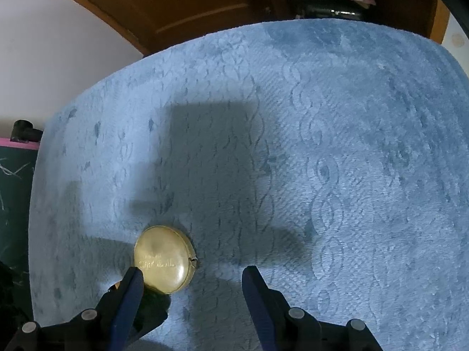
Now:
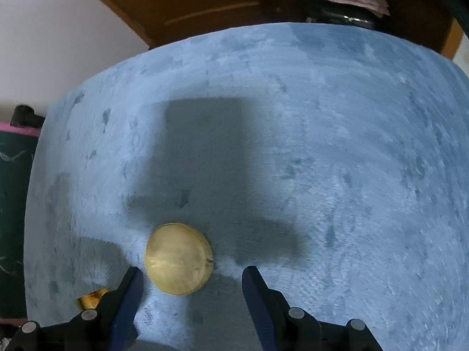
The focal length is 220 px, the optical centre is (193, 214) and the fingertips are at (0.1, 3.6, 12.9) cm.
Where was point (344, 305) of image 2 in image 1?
[328, 299]
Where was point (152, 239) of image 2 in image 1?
[140, 242]
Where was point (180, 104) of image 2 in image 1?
[162, 113]
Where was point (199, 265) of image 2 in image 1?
[183, 265]
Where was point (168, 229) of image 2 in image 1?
[153, 232]
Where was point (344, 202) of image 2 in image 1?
[321, 195]
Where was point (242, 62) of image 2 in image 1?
[218, 66]
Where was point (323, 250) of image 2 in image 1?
[303, 244]
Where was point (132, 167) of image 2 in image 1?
[122, 176]
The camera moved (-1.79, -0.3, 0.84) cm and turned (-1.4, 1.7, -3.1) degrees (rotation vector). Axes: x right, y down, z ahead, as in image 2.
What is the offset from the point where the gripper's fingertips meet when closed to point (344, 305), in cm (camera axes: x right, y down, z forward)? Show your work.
In image 1: (328, 299)
Lens distortion: too large to triangulate
Depth ≈ 11.0 cm
Right of the camera ≈ 9.9 cm
Down from the camera ≈ 6.0 cm
Offset = (right, down, depth) - fingertips = (9.9, 6.0, 11.0) - (0.1, 3.6, 12.9) = (9.8, 2.4, -1.9) cm
Would the fingertips close on that exact spot? no
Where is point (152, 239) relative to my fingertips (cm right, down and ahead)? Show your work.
In image 1: (140, 242)
Lens distortion: small
Corrected for the turn = (140, 242) rotated by (1.4, -1.7, 3.1) degrees = (132, 234)
Disparity in x = 132 - 152 = -20 px
Pixels from centre = 132 - 193 = -61 px
Depth = (focal length * move right - pixels from centre * move ahead) / disparity = (220 * (-1.79) - (-61) * 0.84) / (-20) = (-393.8 - (-51.24)) / (-20) = -342.56 / (-20) = 17.1 cm
Right of the camera = (x - centre x) * depth / focal length = (152 - 193) * 17.1 / 220 = -3.2 cm
Down from the camera = (y - centre y) * depth / focal length = (239 - 214) * 17.1 / 220 = 1.9 cm
Offset = (right, down, depth) - fingertips = (-3.2, 1.9, 17.1) - (0.1, 3.6, 12.9) = (-3.3, -1.7, 4.2) cm
Would the fingertips close on that exact spot? no
